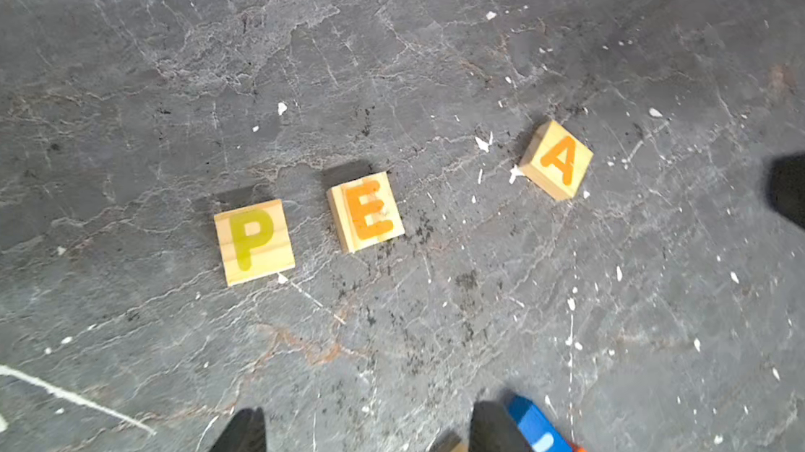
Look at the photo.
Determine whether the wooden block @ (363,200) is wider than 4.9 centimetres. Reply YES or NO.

NO.

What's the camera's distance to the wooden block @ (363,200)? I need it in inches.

Approximately 9.0 inches.

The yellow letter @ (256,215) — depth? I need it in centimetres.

Approximately 21.4 centimetres.

